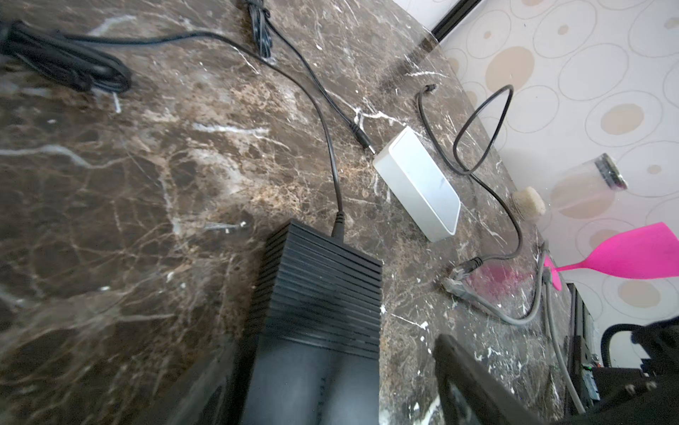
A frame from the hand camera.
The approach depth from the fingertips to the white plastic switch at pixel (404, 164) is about 16 cm.
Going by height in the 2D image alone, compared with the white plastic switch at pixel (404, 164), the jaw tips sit lower.
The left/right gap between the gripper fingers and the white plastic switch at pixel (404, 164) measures 7 cm right.
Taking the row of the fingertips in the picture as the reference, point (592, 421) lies below it.
